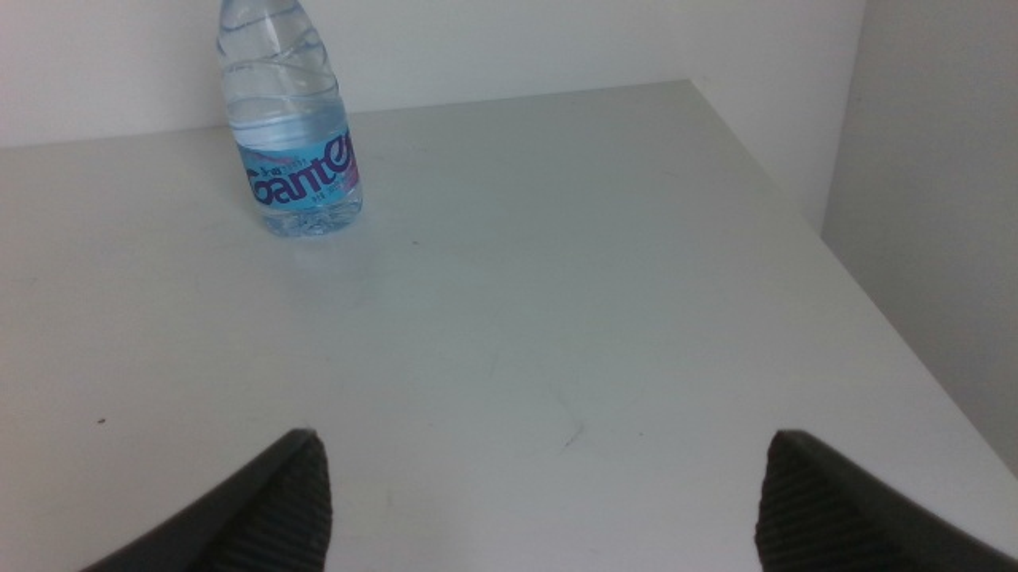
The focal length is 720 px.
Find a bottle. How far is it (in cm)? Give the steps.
Location: (280, 86)
Edge pixels: (231, 126), (343, 101)
Size in the image = √((343 - 231)² + (126 - 101)²) = 115 px
Actual size ≈ 6.7 cm
Depth = focal length × actual size / size in the image = 720 × 6.7 / 115 = 41.9 cm
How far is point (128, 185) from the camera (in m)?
0.549
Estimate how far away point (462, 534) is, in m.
0.268
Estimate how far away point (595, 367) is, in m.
0.342
